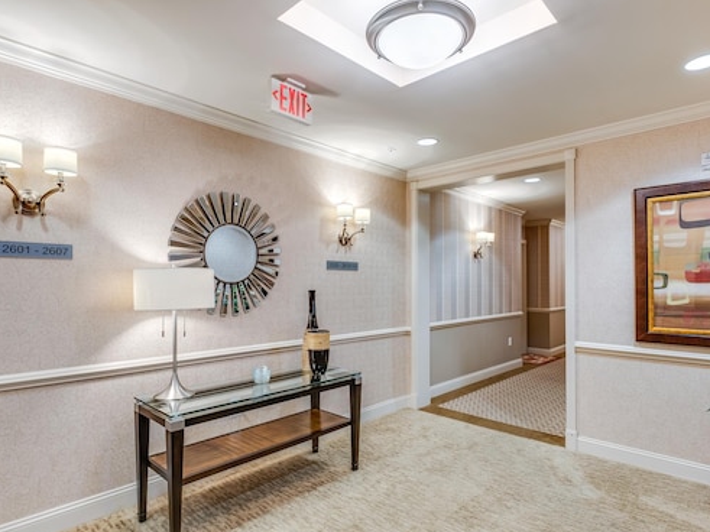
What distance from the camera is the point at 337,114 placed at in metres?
2.95

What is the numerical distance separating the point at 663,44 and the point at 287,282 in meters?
2.73

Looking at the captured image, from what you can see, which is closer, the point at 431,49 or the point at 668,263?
the point at 431,49

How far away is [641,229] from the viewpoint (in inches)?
118

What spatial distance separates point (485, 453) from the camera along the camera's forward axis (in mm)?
3251

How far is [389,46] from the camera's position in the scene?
6.32ft

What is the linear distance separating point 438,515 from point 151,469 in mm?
1695

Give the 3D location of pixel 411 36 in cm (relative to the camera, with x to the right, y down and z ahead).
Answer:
(25, -100, 185)

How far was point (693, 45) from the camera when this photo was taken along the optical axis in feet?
6.78

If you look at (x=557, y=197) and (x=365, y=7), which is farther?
(x=557, y=197)

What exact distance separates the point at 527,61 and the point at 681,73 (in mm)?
933

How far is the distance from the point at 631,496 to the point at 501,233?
4.18m

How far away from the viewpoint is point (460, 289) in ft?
17.5

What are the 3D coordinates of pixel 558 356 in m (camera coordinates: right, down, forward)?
(3.56, 1.58, 7.23)

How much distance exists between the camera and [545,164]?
138 inches

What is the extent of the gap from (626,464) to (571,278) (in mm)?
1414

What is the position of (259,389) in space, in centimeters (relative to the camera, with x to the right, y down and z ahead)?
(-61, 80, 271)

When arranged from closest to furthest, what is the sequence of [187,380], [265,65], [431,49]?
[431,49], [265,65], [187,380]

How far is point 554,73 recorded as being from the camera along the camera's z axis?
2352mm

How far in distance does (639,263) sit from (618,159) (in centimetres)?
80

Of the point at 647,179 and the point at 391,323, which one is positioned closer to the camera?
the point at 647,179

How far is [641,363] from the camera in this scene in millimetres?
2990

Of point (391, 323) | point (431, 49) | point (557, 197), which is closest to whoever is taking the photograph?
point (431, 49)
